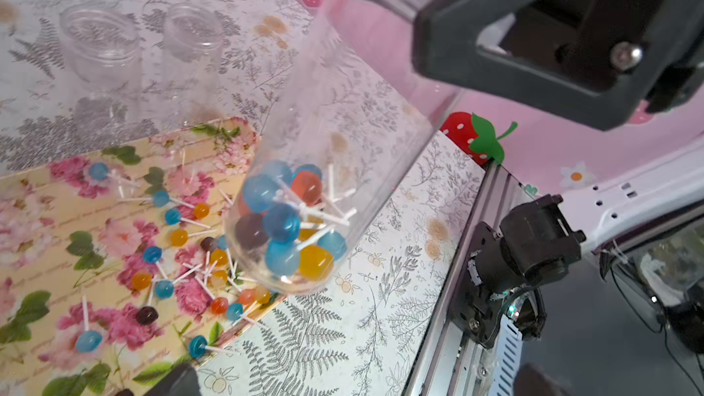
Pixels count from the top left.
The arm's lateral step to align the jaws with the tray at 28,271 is twenty-five centimetres to the left.
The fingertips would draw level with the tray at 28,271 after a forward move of fourteen centimetres.
